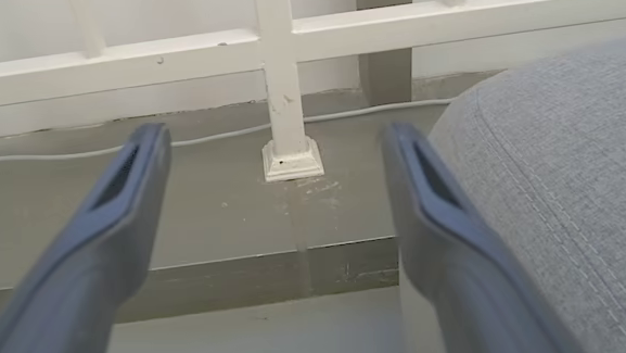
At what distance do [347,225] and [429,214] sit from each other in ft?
1.651

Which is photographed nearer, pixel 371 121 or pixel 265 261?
pixel 265 261

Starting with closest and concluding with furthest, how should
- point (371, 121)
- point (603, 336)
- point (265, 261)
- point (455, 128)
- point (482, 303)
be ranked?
point (482, 303) → point (603, 336) → point (455, 128) → point (265, 261) → point (371, 121)

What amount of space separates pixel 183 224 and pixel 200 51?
19.7 cm

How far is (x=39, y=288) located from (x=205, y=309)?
1.785 ft

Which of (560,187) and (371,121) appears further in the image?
(371,121)

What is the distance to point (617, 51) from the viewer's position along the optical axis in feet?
0.974

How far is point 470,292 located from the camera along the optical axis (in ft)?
0.252

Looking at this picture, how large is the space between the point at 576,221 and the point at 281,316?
40.9 centimetres

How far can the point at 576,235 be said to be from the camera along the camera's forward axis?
22.4 cm

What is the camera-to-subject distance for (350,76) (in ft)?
2.843

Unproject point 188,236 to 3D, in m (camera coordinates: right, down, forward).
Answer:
(-0.138, 0.066, 0.591)

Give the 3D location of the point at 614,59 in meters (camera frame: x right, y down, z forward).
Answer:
(0.160, -0.063, 0.291)

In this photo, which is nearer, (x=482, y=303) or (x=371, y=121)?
(x=482, y=303)

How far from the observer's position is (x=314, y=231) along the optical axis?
58.3cm

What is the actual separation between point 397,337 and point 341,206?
0.466 ft

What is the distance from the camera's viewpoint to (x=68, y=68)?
0.545 metres

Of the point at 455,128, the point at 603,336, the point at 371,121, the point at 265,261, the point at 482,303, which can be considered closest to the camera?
the point at 482,303

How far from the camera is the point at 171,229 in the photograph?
23.69 inches

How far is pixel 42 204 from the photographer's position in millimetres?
653

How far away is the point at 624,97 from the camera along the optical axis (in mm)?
262

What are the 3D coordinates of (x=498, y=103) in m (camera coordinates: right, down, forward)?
(0.102, -0.041, 0.300)
